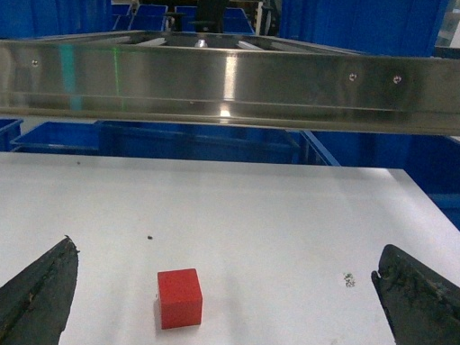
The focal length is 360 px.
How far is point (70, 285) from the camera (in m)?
0.093
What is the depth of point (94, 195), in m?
0.483
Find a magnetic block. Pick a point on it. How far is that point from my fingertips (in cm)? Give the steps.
Where the fingertips would meet: pixel (226, 252), depth ~ 10.1 cm
Magnetic block: pixel (179, 298), depth ~ 29.9 cm
Ahead = object depth - fingertip depth = 29.9 - 10.1 = 19.8 cm
Right of the fingertips ~ -2.2 cm
Down from the fingertips ~ 8.3 cm
Straight-line distance = sqrt(ahead**2 + right**2 + down**2) = sqrt(19.8**2 + (-2.2)**2 + 8.3**2) = 21.6 cm
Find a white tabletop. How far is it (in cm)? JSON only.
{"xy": [259, 209], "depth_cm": 47.1}
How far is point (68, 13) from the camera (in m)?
0.930
